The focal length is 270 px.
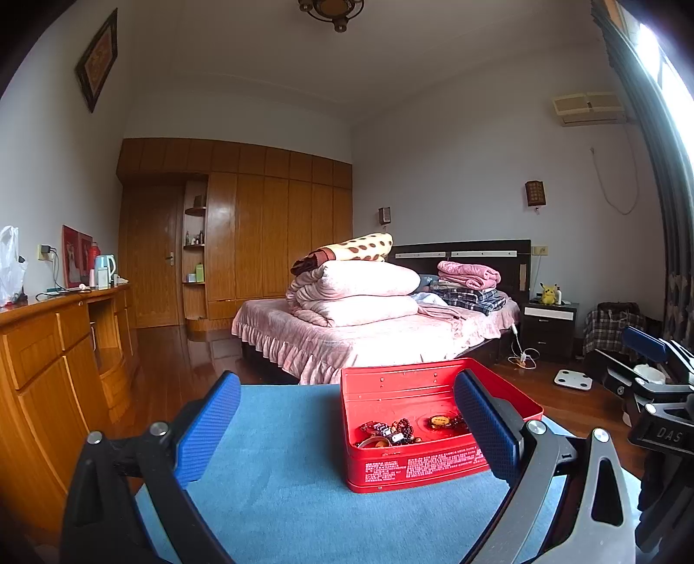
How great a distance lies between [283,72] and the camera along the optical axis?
2.510 meters

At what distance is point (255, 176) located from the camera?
10.584 feet

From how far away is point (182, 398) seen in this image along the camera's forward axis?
1.385 metres

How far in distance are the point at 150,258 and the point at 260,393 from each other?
361.9 centimetres

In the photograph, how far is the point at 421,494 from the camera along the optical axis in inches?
8.62

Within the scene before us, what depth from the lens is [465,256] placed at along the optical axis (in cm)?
262.9

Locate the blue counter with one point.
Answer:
(295, 498)

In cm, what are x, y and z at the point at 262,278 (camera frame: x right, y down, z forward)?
(-112.2, -22.6, 342.9)

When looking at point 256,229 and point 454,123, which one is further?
point 256,229

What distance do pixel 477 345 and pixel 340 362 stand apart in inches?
40.06

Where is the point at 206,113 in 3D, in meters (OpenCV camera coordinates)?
(-1.930, -2.507, 2.649)

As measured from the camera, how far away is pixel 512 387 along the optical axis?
1.043 feet

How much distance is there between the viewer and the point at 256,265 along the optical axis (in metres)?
3.366

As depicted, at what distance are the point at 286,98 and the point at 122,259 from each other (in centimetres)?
332.6

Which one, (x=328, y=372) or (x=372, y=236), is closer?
(x=328, y=372)

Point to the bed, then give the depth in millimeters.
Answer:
(377, 338), 1117 millimeters

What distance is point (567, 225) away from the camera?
1722mm

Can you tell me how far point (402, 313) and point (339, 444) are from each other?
3.950ft

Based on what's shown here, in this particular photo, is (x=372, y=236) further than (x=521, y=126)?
No

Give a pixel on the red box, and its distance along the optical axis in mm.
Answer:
[416,466], 228 mm
